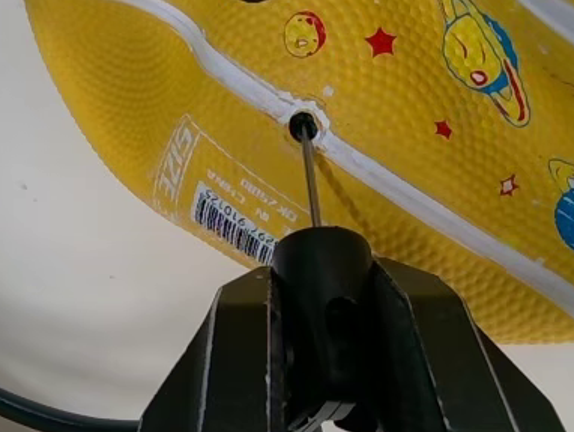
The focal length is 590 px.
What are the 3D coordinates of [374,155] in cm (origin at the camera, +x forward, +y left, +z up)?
(10.6, -1.6, 1.1)

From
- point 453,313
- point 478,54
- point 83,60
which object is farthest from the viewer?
point 83,60

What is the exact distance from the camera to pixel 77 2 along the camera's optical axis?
0.125 meters

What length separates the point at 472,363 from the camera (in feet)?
0.225

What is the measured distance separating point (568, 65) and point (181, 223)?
0.089m

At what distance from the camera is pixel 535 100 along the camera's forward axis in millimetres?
99

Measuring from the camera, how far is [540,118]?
10.0 centimetres

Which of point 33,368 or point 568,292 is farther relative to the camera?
point 33,368

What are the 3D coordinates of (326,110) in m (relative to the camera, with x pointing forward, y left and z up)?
(0.107, -0.007, 0.019)

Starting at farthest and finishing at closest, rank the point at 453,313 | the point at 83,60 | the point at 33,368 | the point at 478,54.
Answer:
1. the point at 33,368
2. the point at 83,60
3. the point at 478,54
4. the point at 453,313

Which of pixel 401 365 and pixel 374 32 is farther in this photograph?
pixel 374 32

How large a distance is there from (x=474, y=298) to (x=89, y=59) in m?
0.095

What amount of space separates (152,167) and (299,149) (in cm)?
4.1

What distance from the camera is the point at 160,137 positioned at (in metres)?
0.131

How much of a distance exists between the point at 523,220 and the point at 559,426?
4.7 cm

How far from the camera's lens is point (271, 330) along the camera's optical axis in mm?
75

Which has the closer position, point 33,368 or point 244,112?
point 244,112

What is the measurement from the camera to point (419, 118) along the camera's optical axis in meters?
0.104

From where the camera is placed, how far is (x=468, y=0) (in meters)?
0.101

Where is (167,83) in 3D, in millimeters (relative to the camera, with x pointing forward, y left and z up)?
(126, 26, 28)

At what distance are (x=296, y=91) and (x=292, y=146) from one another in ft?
0.034

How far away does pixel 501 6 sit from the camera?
9.4 centimetres

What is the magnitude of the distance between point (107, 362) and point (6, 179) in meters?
0.075
